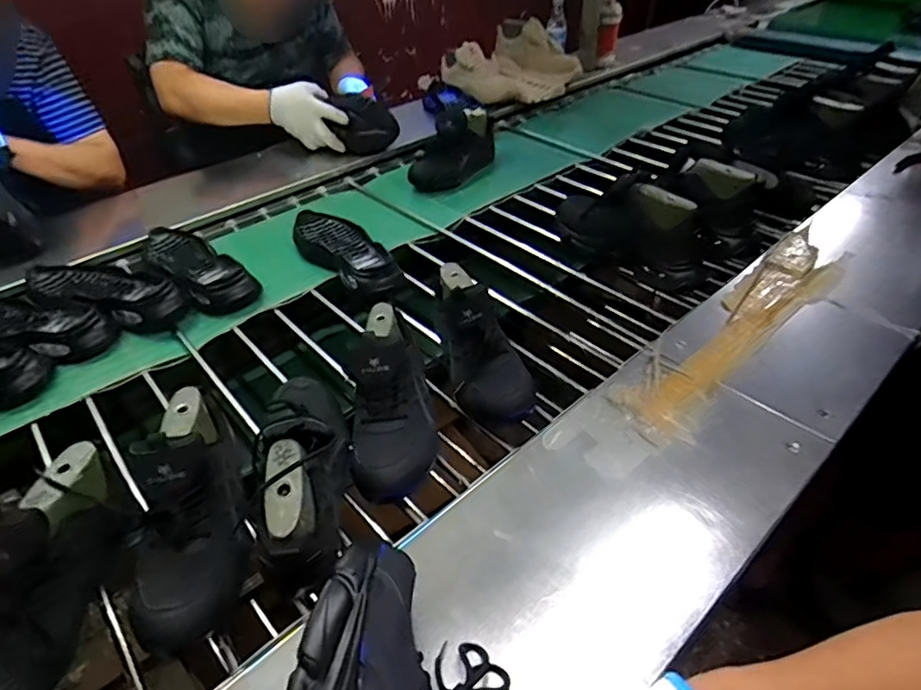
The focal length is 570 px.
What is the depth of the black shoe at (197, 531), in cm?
54.4
